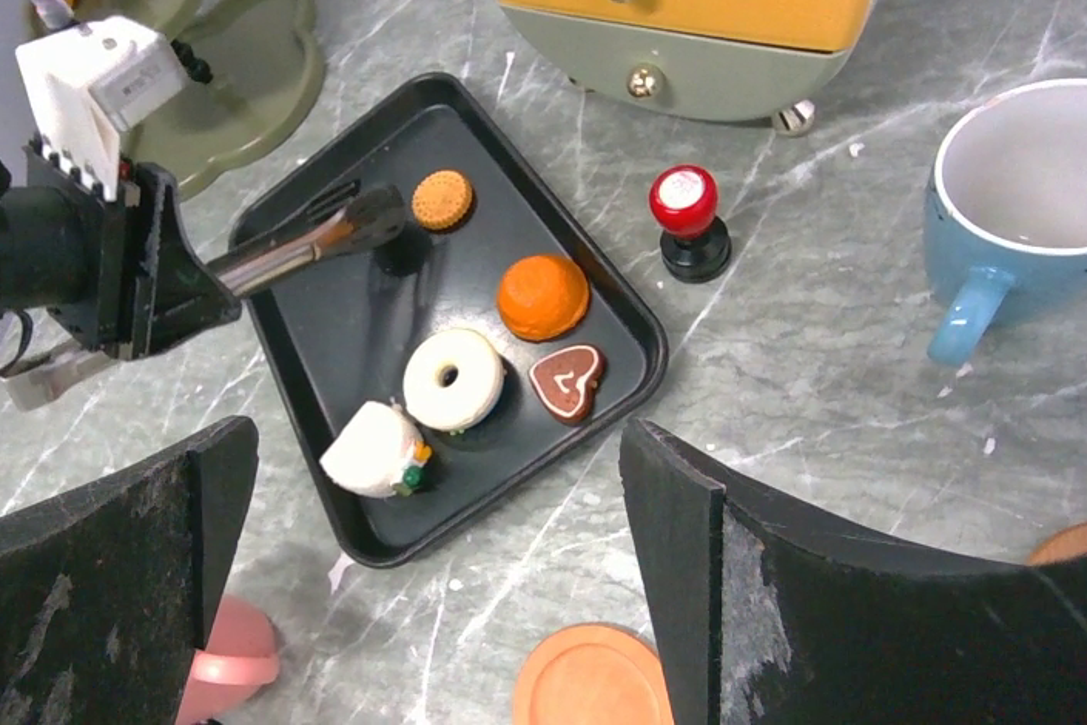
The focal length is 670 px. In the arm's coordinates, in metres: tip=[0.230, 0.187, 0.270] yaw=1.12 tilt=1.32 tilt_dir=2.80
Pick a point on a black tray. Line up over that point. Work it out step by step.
Black tray: at (329, 347)
Going straight down, the gripper lands at: (646, 568)
Error right in the picture ≈ -0.221 m
Error up in the picture ≈ 0.173 m
Picture right, in the arm's axes = (cos(yaw), sin(yaw)) = (cos(1.12), sin(1.12)) = (0.436, 0.900)
Picture up, in the arm's axes = (-sin(yaw), cos(yaw)) = (-0.900, 0.436)
Move = error right · picture right + error up · picture up = -0.221 · (0.436, 0.900) + 0.173 · (-0.900, 0.436) = (-0.252, -0.123) m
Target = tip + move = (0.230, 0.187) + (-0.252, -0.123) = (-0.022, 0.064) m
Distance to move = √((-0.252)² + (-0.123)²) = 0.280 m
Lined up before the move (within 0.02 m)? 0.280 ≥ 0.02, so no
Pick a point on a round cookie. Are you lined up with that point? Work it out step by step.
Round cookie: at (443, 201)
Going straight down, the gripper lands at: (646, 568)
Error right in the picture ≈ -0.117 m
Error up in the picture ≈ 0.270 m
Picture right, in the arm's axes = (cos(yaw), sin(yaw)) = (cos(1.12), sin(1.12)) = (0.436, 0.900)
Picture up, in the arm's axes = (-sin(yaw), cos(yaw)) = (-0.900, 0.436)
Move = error right · picture right + error up · picture up = -0.117 · (0.436, 0.900) + 0.270 · (-0.900, 0.436) = (-0.294, 0.012) m
Target = tip + move = (0.230, 0.187) + (-0.294, 0.012) = (-0.064, 0.199) m
Distance to move = √((-0.294)² + 0.012²) = 0.294 m
Lined up (within 0.02 m)? 0.294 ≥ 0.02, so no
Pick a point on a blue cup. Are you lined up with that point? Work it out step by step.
Blue cup: at (1030, 286)
Going straight down, the gripper lands at: (646, 568)
Error right in the picture ≈ 0.183 m
Error up in the picture ≈ 0.095 m
Picture right, in the arm's axes = (cos(yaw), sin(yaw)) = (cos(1.12), sin(1.12)) = (0.436, 0.900)
Picture up, in the arm's axes = (-sin(yaw), cos(yaw)) = (-0.900, 0.436)
Move = error right · picture right + error up · picture up = 0.183 · (0.436, 0.900) + 0.095 · (-0.900, 0.436) = (-0.006, 0.206) m
Target = tip + move = (0.230, 0.187) + (-0.006, 0.206) = (0.224, 0.393) m
Distance to move = √((-0.006)² + 0.206²) = 0.206 m
Lined up (within 0.02 m)? 0.206 ≥ 0.02, so no
